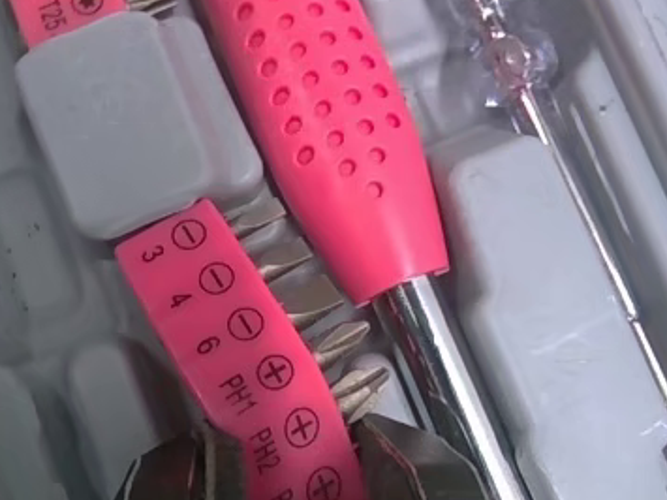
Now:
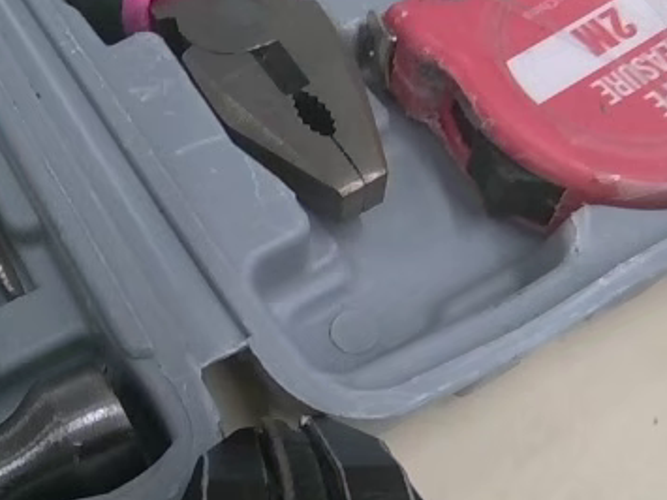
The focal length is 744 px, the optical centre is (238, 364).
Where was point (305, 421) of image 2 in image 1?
out of view
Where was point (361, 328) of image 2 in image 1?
out of view
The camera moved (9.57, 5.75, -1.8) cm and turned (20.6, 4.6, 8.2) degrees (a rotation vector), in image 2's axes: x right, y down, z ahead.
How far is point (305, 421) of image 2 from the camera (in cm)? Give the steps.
Same point in image 1: out of view, so can't triangulate
Depth by eye ≈ 8.6 cm
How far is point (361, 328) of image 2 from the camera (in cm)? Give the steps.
Same point in image 1: out of view, so can't triangulate
Depth by eye ≈ 12.5 cm
